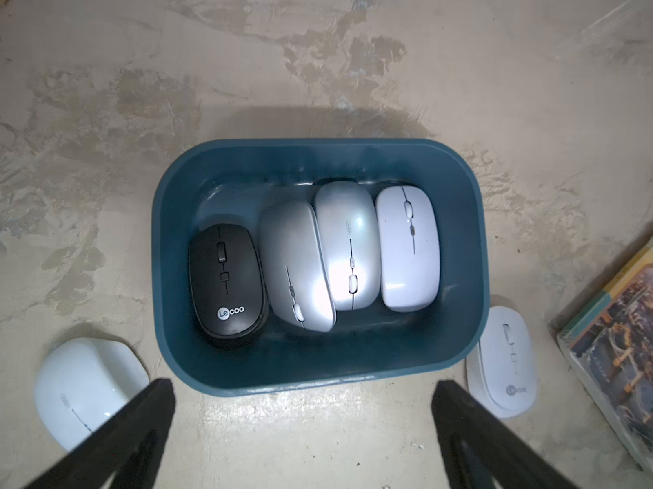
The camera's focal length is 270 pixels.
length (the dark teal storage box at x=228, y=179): 241 mm.
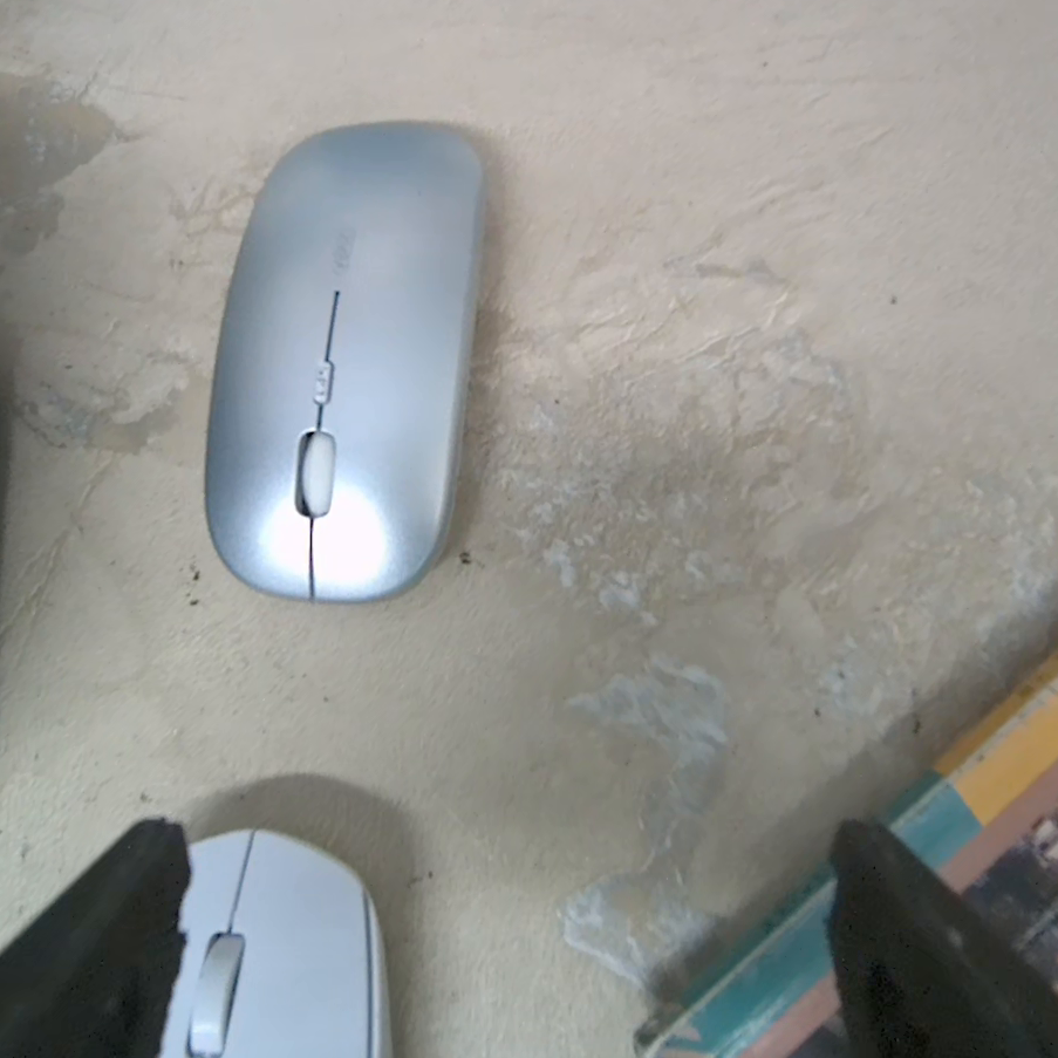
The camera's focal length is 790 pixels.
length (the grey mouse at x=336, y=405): 106 mm.
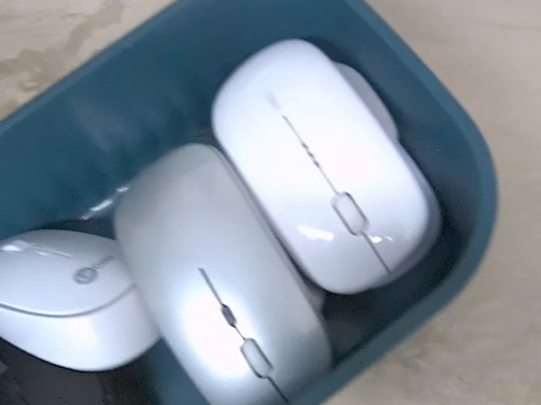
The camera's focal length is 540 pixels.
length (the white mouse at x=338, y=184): 106 mm.
